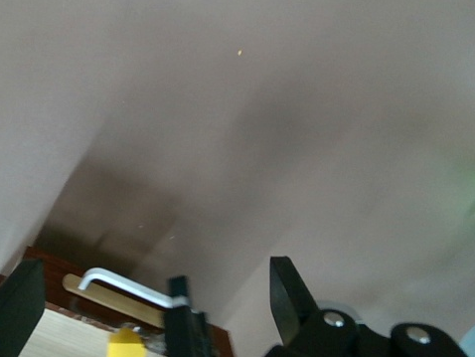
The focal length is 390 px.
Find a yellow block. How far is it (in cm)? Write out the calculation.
Location: (126, 347)
Endpoints: (108, 345), (142, 345)
Size in the image = 142 - 108 = 34 px
Actual size ≈ 4.3 cm
Distance = focal length * actual size / size in the image = 390 * 4.3 / 34 = 49.3 cm
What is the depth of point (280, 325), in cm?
13.3
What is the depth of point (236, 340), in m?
0.735
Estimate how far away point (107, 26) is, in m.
0.500
